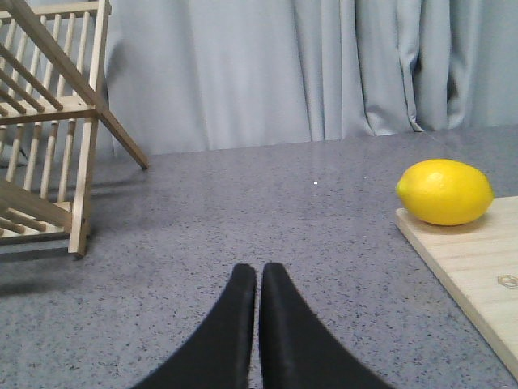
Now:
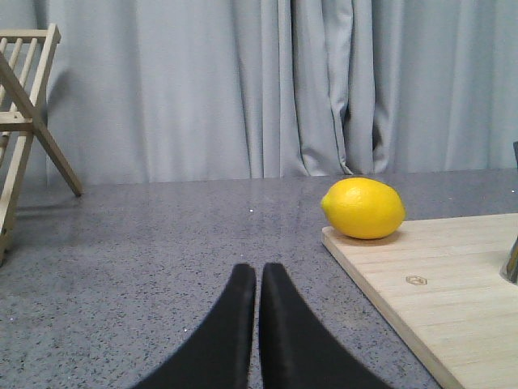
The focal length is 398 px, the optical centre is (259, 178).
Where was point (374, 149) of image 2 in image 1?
[448, 102]
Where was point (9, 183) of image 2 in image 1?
[81, 172]
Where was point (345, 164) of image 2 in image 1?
[415, 121]
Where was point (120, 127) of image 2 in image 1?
[177, 96]
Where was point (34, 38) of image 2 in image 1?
[86, 12]
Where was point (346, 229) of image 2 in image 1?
[425, 217]
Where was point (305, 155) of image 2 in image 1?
[370, 113]
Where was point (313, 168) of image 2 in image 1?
[379, 127]
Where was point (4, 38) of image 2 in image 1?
[57, 14]
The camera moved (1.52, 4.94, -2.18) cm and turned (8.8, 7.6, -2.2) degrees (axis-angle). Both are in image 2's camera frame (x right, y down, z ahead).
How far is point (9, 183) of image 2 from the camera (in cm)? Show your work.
Match in image 1: (81, 172)
Lens distortion: small
With the camera's turn undone = (81, 172) rotated by (-8.8, -7.6, 2.2) degrees = (10, 227)
Shift in y = 227 - 183 = 44 px
Pixels from centre = 227 - 178 = 49 px
Depth = (focal length * move down - pixels from centre * move ahead) / shift = (398 * 4.94 - 49 * (-2.18)) / 44 = (1966.12 - (-106.82)) / 44 = 2072.94 / 44 = 47.1 cm
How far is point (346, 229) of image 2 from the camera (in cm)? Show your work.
Match in image 1: (425, 217)
Lens distortion: small
With the camera's turn undone = (425, 217) rotated by (-8.8, -7.6, 2.2) degrees = (367, 282)
Shift in y = 282 - 229 = 53 px
Pixels from centre = 282 - 178 = 104 px
Depth = (focal length * move down - pixels from centre * move ahead) / shift = (398 * 4.94 - 104 * (-2.18)) / 53 = (1966.12 - (-226.72)) / 53 = 2192.84 / 53 = 41.4 cm
